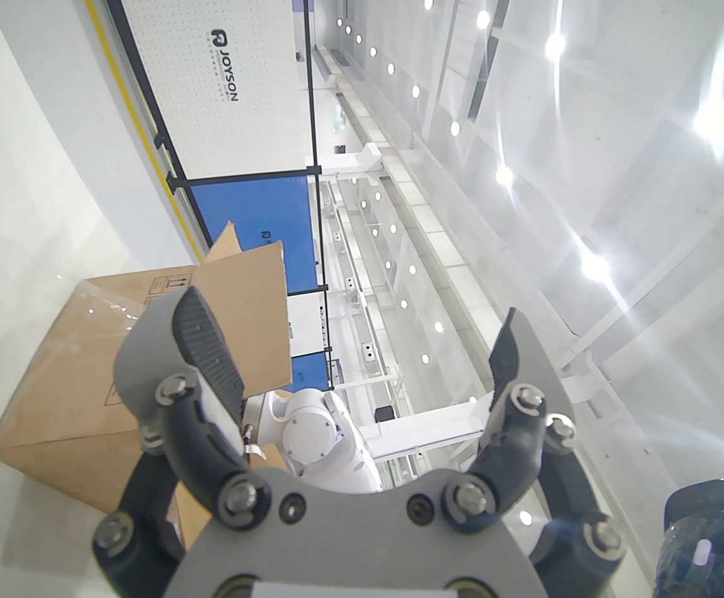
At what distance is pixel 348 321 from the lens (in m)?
7.223

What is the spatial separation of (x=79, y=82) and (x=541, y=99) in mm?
4593

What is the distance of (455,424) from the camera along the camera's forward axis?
16.318 feet

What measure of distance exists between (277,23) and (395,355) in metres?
6.193

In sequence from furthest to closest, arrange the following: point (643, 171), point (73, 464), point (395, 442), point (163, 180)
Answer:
point (395, 442) > point (643, 171) > point (163, 180) > point (73, 464)

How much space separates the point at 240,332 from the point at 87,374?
155 millimetres

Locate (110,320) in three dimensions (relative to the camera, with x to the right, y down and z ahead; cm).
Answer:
(-29.7, 2.6, 34.2)

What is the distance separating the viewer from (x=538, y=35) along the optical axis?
11.276ft

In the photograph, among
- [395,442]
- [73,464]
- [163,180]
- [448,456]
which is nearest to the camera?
[73,464]

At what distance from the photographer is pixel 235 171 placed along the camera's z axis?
230.4 centimetres

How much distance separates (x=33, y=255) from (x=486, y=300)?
572.6cm

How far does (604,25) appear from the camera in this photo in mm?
2711

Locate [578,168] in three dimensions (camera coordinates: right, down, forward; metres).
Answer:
(2.560, -1.544, 3.504)

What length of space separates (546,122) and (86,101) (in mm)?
4567

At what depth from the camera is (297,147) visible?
2301 millimetres

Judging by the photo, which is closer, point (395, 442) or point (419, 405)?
point (395, 442)

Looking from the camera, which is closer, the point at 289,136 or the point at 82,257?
the point at 82,257

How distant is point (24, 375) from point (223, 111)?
222.9cm

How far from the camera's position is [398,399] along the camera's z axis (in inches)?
257.95

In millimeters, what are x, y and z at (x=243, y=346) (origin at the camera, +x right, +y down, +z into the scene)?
(-120, 48, 306)

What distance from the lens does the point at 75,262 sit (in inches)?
15.17

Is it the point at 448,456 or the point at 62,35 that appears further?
the point at 448,456

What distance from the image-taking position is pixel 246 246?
2.943 meters
